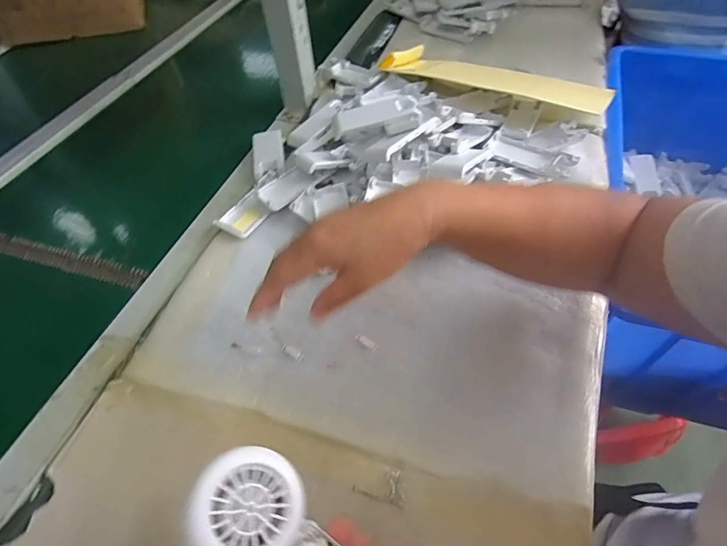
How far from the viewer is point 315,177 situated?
1.673 ft

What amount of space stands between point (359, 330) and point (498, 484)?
0.17 meters

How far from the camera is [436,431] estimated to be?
0.34 m

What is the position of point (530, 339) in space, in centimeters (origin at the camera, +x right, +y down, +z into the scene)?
(15.2, 6.1, 39.0)

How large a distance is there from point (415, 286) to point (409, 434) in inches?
5.84

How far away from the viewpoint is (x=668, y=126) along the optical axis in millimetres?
773

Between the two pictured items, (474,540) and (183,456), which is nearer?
(474,540)

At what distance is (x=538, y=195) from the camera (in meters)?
0.32

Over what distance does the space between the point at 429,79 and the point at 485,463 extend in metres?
0.50

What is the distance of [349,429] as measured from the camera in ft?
1.14

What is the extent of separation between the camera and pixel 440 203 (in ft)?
0.98

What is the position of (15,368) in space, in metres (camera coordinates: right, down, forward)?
(-0.368, 0.101, 0.455)

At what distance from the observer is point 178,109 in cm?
97.9

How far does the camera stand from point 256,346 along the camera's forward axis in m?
0.40

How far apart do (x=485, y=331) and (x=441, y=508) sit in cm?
16.0

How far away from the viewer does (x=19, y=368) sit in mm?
456

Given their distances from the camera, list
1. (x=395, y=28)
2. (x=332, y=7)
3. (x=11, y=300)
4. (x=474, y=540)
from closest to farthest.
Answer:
(x=474, y=540)
(x=11, y=300)
(x=395, y=28)
(x=332, y=7)

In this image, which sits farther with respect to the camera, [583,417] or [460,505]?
[583,417]

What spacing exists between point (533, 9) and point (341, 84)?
425 mm

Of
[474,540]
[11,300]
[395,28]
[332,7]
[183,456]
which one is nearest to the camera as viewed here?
[474,540]

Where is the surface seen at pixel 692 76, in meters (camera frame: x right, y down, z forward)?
(0.530, -0.315, 0.703)

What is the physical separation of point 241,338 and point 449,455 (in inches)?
8.34

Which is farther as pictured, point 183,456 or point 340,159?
point 340,159
